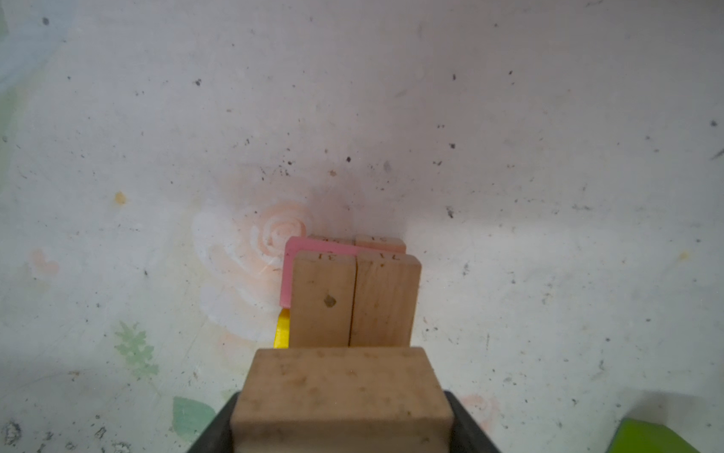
Between point (664, 365) and point (263, 253), which is at greater depth?
A. point (664, 365)
B. point (263, 253)
A. point (664, 365)

So is point (383, 212) further from the camera than 30 cm, would you say?
A. Yes
B. No
B. No

Estimate the camera's range to point (446, 162).
A. 14.9 cm
B. 59.8 cm
C. 7.4 cm
D. 29.8 cm
A. 14.9 cm

Please report the distance between the lens and point (147, 386).
A. 10.3 cm
B. 16.0 cm
B. 16.0 cm

